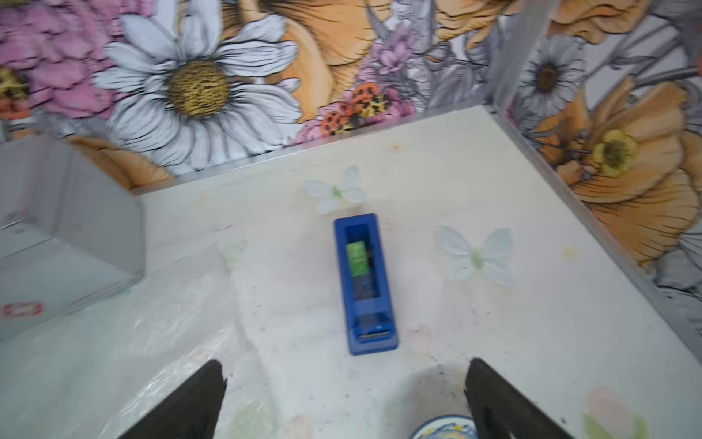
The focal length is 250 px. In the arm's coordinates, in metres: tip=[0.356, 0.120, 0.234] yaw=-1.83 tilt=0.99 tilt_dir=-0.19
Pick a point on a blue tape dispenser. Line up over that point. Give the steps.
Blue tape dispenser: pixel (371, 333)
Going straight down, the gripper lands at: (366, 376)
Offset right in the picture ≈ 0.008 m
Offset up in the picture ≈ 0.038 m
Picture right, in the arm's axes = (cos(yaw), sin(yaw)) = (cos(-1.83), sin(-1.83)) = (-0.256, -0.967)
Picture up, in the arm's axes = (-sin(yaw), cos(yaw)) = (0.967, -0.256)
Move = offset right · picture right + offset up · picture up = 0.008 · (-0.256, -0.967) + 0.038 · (0.967, -0.256) = (0.035, -0.017) m
Goal = tip + move = (0.356, 0.120) + (0.035, -0.017) = (0.391, 0.103) m
Distance to move = √(0.035² + (-0.017)²) = 0.039 m
Lined up before moving (within 0.02 m)? 0.039 ≥ 0.02, so no
